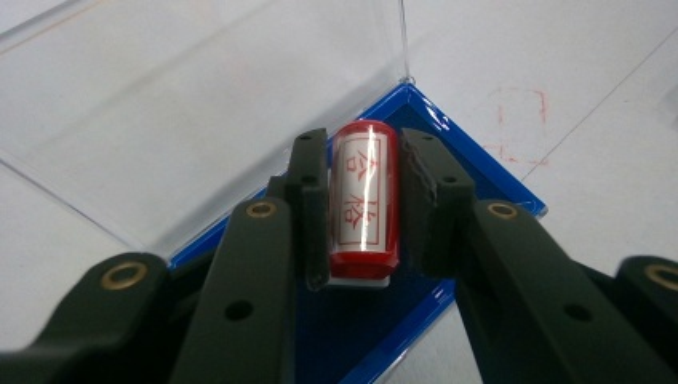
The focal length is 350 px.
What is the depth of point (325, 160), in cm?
9.8
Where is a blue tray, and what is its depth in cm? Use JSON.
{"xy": [480, 172], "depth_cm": 14.9}
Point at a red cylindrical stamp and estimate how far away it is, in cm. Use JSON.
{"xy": [365, 199], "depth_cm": 10.2}
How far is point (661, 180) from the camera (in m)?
0.166
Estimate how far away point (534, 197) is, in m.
0.144
